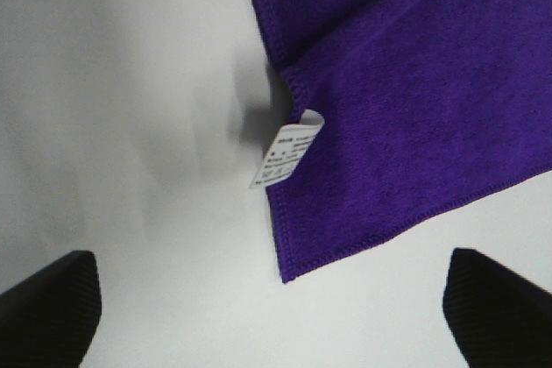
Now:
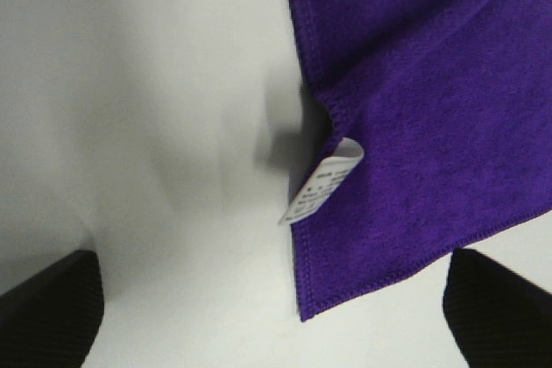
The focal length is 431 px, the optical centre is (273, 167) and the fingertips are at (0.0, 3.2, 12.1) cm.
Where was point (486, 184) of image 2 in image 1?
[457, 154]
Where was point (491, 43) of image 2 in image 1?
[449, 21]
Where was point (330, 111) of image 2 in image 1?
[290, 85]
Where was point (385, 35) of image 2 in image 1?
[341, 16]
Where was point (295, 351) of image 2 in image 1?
[280, 312]
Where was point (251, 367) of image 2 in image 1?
[239, 326]
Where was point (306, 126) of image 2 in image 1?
[275, 103]
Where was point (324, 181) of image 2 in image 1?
[287, 147]
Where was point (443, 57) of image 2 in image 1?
[402, 35]
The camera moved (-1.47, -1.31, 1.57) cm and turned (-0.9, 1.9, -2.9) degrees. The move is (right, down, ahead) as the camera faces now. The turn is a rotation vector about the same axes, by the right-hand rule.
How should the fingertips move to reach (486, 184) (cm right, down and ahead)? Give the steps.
Match in image 1: (457, 154)
Lens distortion: small
Without the rotation = (457, 154) rotated by (0.9, -1.9, 2.9) degrees = (441, 156)
Shift in x = 441 - 486 = -45 px
Pixels from centre = 441 - 273 = 168 px
Depth = (focal length · move right - pixels from centre · move ahead) / shift = (431 · (-1.47) - 168 · 1.57) / (-45) = (-633.57 - 263.76) / (-45) = -897.33 / (-45) = 19.9 cm
Right of the camera = (x - centre x) · depth / focal length = (486 - 273) · 19.9 / 431 = 9.8 cm
Down from the camera = (y - centre y) · depth / focal length = (184 - 167) · 19.9 / 431 = 0.8 cm
From the fingertips = (right, down, depth) - fingertips = (9.8, 0.8, 19.9) - (0.0, 3.2, 12.1) = (9.8, -2.4, 7.8) cm
Between the fingers? no
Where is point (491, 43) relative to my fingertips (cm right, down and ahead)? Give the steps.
Match in image 1: (449, 21)
Lens distortion: small
Without the rotation = (449, 21) rotated by (0.9, -1.9, 2.9) degrees = (441, 24)
Shift in x = 441 - 491 = -50 px
Pixels from centre = 441 - 273 = 168 px
Depth = (focal length · move right - pixels from centre · move ahead) / shift = (431 · (-1.47) - 168 · 1.57) / (-50) = (-633.57 - 263.76) / (-50) = -897.33 / (-50) = 17.9 cm
Right of the camera = (x - centre x) · depth / focal length = (491 - 273) · 17.9 / 431 = 9.1 cm
Down from the camera = (y - centre y) · depth / focal length = (43 - 167) · 17.9 / 431 = -5.1 cm
From the fingertips = (right, down, depth) - fingertips = (9.1, -5.1, 17.9) - (0.0, 3.2, 12.1) = (9.1, -8.3, 5.8) cm
Between the fingers? no
